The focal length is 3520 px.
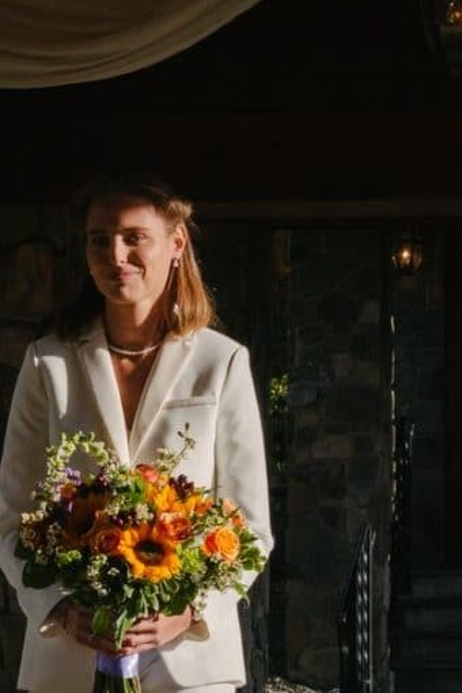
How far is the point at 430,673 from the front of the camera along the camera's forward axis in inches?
885

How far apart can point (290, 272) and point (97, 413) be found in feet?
63.9

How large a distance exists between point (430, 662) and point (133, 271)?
16.3 meters

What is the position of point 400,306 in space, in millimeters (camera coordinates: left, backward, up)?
(-1369, -28542, 324)

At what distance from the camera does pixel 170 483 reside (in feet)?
21.7

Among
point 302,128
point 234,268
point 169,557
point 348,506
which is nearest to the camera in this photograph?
point 169,557

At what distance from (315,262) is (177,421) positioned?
19.1 m

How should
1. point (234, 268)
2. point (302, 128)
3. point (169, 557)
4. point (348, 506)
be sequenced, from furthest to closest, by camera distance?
1. point (348, 506)
2. point (234, 268)
3. point (302, 128)
4. point (169, 557)

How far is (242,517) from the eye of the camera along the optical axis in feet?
22.5

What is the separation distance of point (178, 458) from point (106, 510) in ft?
0.92

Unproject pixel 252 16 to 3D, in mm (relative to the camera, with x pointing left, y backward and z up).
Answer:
(-71, -11980, 1116)

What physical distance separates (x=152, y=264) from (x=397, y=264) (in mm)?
20220

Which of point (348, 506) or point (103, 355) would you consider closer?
point (103, 355)

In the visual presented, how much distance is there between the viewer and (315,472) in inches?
1007

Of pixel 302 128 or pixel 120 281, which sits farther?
pixel 302 128

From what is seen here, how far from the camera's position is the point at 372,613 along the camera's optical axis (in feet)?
74.4

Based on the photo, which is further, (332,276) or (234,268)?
(332,276)

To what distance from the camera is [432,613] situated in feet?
78.4

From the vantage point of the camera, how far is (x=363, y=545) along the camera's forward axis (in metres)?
21.3

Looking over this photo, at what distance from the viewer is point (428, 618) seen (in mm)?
23846

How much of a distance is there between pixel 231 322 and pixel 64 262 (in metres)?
2.54

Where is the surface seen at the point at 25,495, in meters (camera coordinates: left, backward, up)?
(0.41, -6.96, -0.29)

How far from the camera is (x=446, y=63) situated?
37.9ft
